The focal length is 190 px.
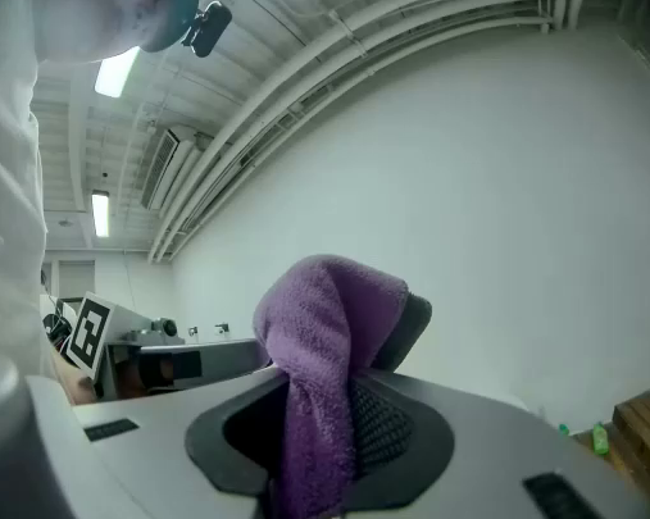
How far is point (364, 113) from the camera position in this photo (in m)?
1.13

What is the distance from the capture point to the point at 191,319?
8.282 feet

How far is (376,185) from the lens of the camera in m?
1.08

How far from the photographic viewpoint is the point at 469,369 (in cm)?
74.5

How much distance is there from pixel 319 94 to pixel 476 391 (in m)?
2.06

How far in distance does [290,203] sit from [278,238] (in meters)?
0.29

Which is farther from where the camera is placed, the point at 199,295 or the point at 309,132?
the point at 199,295

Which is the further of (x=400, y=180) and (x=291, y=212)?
(x=291, y=212)

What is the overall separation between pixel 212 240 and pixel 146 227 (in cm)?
148.7

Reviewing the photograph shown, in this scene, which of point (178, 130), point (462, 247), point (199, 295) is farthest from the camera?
point (199, 295)

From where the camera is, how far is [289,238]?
4.685 ft

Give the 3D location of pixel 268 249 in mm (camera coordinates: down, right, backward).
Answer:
(-87, -462, -1553)

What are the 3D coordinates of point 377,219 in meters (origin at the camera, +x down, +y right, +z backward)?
(-0.225, 0.296, -1.069)

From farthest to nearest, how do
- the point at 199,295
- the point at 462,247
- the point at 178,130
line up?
the point at 199,295
the point at 178,130
the point at 462,247

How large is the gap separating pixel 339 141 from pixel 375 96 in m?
0.40

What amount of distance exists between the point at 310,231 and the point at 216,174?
1.08 m

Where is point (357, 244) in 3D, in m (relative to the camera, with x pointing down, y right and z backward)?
(-0.091, 0.188, -1.132)

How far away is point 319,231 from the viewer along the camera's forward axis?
4.195 feet

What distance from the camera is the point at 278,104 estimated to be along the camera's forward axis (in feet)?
3.60

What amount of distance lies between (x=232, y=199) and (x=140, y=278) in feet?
8.45

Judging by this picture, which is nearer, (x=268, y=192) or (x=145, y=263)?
(x=268, y=192)

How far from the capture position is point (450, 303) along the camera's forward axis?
83.7 cm

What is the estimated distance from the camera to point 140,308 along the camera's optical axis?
2457 mm
